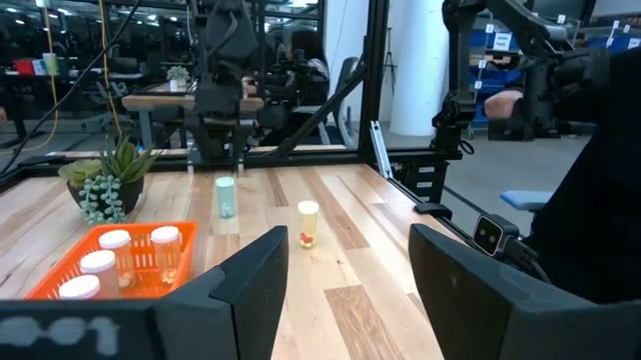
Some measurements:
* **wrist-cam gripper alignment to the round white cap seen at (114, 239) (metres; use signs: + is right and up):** [-0.222, -0.110]
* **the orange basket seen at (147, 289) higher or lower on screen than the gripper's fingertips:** lower
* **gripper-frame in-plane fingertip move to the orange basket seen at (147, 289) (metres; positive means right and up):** [-0.201, -0.173]
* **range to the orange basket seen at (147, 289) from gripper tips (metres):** 0.328
